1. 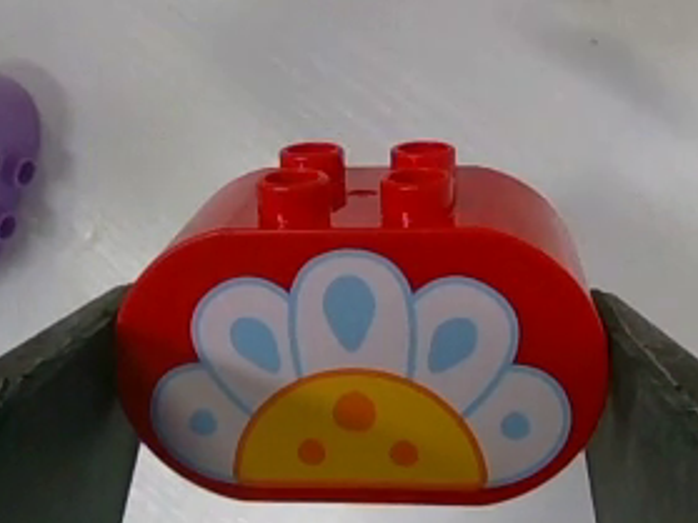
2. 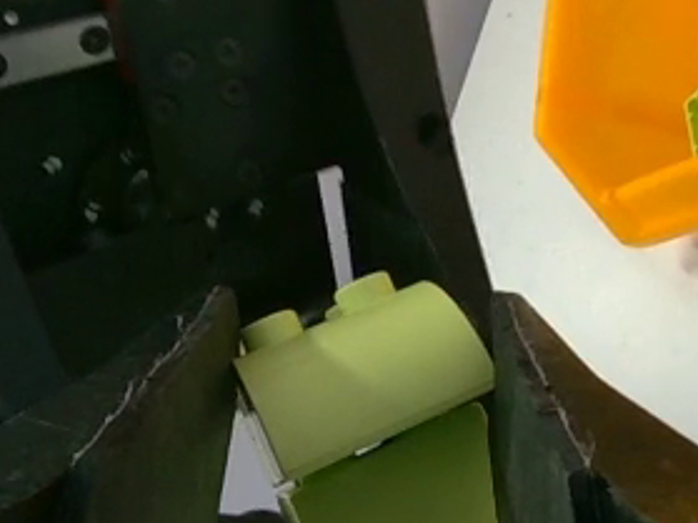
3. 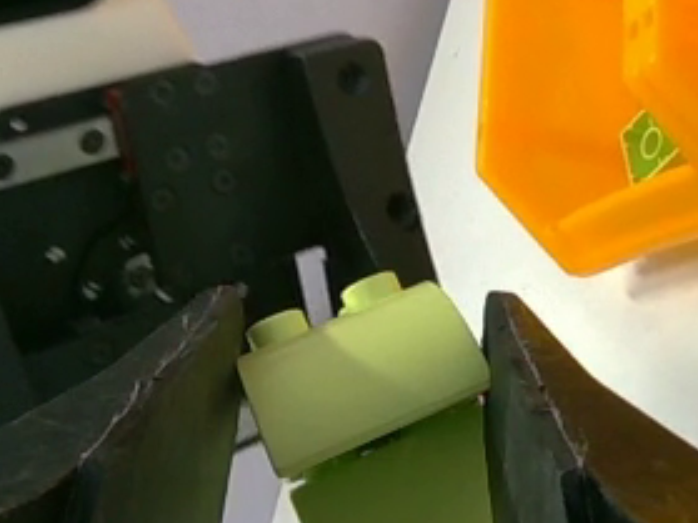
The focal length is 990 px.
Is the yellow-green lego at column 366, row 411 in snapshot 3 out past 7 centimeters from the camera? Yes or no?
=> Yes
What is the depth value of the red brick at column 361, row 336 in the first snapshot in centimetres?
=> 12.5 centimeters from the camera.
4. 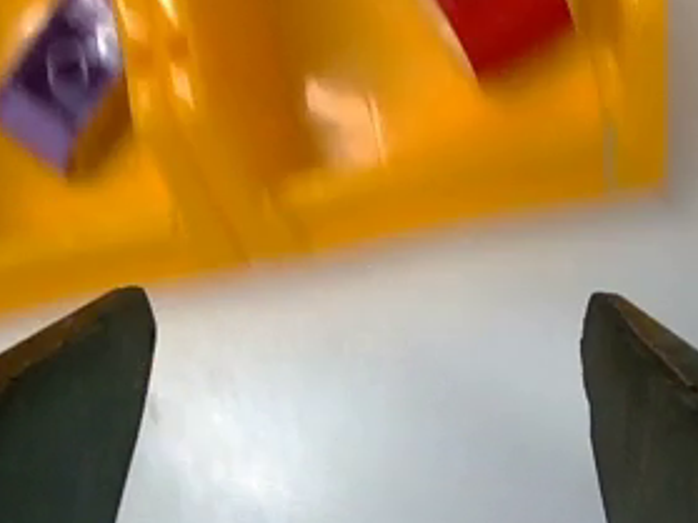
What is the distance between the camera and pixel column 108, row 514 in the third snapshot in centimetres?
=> I'd estimate 8.2 centimeters.
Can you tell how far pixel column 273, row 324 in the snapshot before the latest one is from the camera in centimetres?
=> Roughly 14.4 centimeters from the viewpoint.
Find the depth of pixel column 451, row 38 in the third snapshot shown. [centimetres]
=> About 68.2 centimeters.
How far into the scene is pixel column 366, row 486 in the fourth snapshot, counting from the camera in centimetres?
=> Somewhere near 31.1 centimeters.
